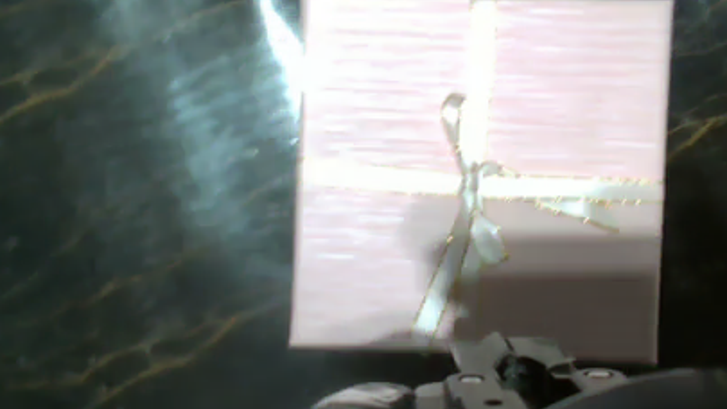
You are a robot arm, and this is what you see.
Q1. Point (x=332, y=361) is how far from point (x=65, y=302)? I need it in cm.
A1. 13.7 centimetres

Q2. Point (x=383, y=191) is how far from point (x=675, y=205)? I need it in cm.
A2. 16.7 centimetres

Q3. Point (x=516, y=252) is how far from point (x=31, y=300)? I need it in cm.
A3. 24.1 centimetres

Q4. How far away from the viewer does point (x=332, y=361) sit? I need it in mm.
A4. 411 millimetres

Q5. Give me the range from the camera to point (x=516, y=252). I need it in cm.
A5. 33.4 centimetres

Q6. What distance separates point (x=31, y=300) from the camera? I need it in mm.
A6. 408 millimetres

